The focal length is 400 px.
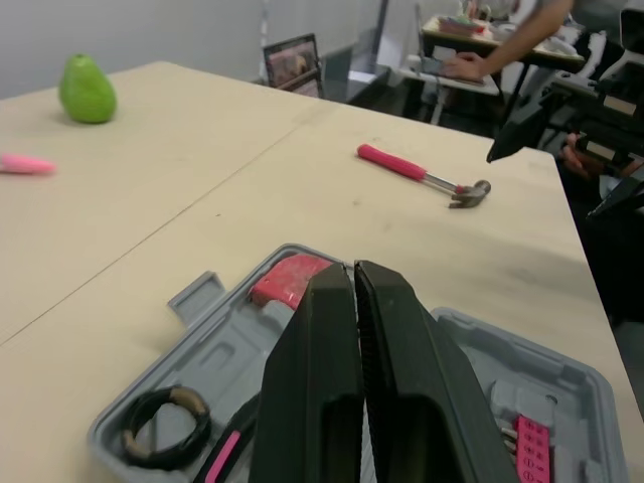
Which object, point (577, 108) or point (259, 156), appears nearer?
point (577, 108)

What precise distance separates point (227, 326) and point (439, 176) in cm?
37.0

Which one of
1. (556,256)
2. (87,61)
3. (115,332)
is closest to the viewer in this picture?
(115,332)

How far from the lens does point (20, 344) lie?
245mm

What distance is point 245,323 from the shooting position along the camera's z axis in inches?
10.20

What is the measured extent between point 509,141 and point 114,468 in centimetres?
30.3

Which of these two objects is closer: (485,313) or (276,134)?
(485,313)

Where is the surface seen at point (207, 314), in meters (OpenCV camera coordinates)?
(-0.073, 0.044, 0.249)

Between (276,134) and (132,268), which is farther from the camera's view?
(276,134)

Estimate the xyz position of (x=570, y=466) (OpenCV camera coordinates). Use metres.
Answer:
(0.130, 0.117, 0.205)

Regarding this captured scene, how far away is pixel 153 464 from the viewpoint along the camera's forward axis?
178 mm

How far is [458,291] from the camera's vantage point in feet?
1.096

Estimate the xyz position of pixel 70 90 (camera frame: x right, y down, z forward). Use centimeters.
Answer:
(-32.4, -19.9, 49.7)

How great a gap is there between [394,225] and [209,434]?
27.7cm

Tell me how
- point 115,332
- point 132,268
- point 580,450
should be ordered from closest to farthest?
point 580,450
point 115,332
point 132,268

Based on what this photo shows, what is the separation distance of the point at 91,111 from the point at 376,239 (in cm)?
42.0

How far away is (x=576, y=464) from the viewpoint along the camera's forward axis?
0.209 m

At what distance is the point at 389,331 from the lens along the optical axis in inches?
2.66

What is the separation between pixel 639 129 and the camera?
0.255m

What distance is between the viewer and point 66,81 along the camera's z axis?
1.624 ft

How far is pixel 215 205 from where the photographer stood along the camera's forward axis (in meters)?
0.401

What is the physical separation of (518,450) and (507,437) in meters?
0.011

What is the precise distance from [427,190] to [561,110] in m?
0.207
